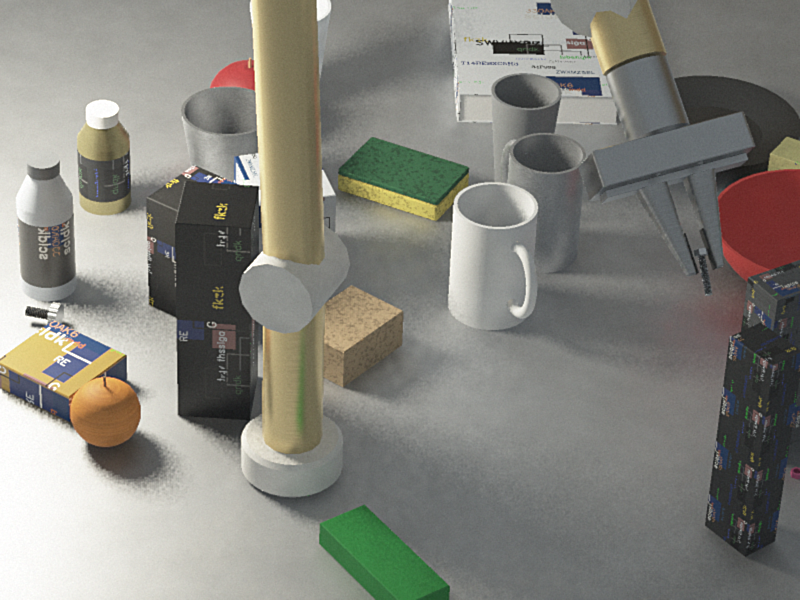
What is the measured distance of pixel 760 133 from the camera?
2777 mm

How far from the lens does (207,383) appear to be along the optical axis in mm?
2353

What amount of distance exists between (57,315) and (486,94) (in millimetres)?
544

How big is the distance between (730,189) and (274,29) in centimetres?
68.0

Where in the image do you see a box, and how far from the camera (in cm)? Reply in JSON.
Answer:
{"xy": [753, 438], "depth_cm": 218.7}

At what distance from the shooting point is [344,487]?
2305mm

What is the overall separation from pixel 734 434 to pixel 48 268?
0.67 m

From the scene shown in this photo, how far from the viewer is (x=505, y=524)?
227.4cm

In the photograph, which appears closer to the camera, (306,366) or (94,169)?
(306,366)

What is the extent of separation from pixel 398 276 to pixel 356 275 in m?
0.04

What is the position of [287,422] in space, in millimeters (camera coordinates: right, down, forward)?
(-93, 101, 2264)

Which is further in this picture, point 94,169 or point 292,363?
point 94,169

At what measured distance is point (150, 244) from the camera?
2464 millimetres

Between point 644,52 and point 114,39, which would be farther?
point 114,39

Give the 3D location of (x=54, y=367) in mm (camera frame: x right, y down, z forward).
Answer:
(-300, 59, 2380)

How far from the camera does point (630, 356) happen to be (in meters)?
2.47

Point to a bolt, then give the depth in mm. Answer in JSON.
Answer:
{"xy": [703, 268], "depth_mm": 2036}

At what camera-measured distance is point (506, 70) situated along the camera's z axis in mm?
2803

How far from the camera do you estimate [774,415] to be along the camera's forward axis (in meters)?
2.17
